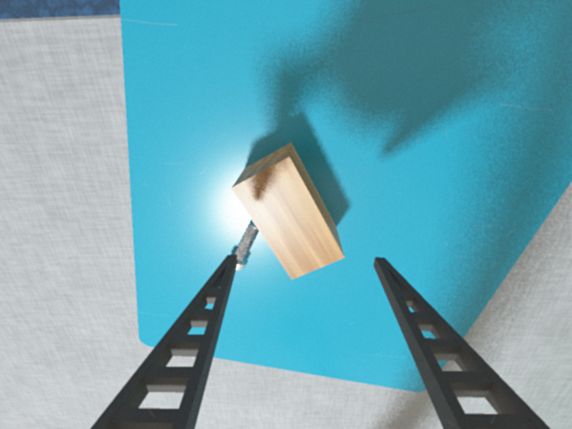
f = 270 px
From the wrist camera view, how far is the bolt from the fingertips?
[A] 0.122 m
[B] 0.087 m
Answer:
[B] 0.087 m
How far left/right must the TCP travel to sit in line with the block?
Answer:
left: 0.008 m
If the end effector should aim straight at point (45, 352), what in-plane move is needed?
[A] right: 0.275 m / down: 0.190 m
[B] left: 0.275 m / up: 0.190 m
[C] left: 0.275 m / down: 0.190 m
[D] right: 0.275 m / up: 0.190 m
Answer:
[C] left: 0.275 m / down: 0.190 m
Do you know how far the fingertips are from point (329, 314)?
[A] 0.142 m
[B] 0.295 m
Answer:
[A] 0.142 m
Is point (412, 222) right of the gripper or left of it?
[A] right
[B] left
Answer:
[A] right
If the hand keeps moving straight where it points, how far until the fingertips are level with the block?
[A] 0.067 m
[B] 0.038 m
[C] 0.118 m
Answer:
[B] 0.038 m
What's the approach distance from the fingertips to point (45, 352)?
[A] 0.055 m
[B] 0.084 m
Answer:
[B] 0.084 m
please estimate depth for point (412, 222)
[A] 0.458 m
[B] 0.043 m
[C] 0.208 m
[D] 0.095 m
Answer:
[C] 0.208 m
